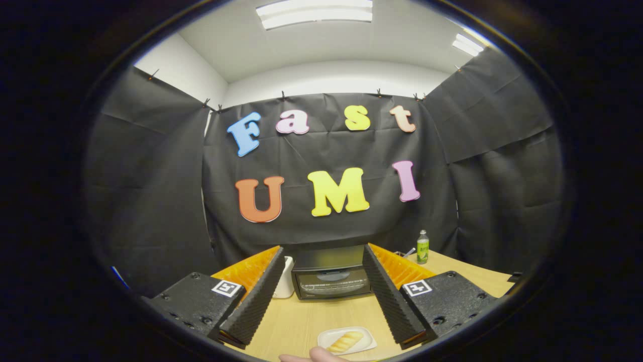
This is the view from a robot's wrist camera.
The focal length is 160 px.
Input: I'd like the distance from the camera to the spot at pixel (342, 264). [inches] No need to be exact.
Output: 20
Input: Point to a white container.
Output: (286, 284)
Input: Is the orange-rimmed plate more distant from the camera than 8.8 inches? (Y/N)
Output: can't see any orange-rimmed plate
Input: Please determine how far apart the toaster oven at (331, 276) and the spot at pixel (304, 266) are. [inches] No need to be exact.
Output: 4
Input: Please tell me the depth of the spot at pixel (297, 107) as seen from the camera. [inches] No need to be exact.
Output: 42
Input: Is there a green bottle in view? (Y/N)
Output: Y
